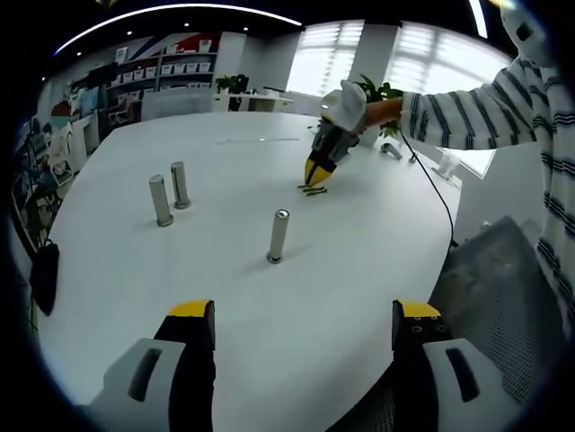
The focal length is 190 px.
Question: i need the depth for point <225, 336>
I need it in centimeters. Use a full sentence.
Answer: From the viewpoint of this photo, point <225, 336> is 13.2 cm away.

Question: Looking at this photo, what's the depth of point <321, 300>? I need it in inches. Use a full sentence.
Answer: Point <321, 300> is at a depth of 7.2 in.

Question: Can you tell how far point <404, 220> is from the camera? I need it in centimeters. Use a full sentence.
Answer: Relative to the camera, point <404, 220> sits at a depth of 36.1 cm.

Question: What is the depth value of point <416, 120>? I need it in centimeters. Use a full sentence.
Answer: Point <416, 120> has a depth from the camera of 26.8 cm.

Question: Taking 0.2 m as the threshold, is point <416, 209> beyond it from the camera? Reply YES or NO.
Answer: YES

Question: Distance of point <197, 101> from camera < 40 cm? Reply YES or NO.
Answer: NO

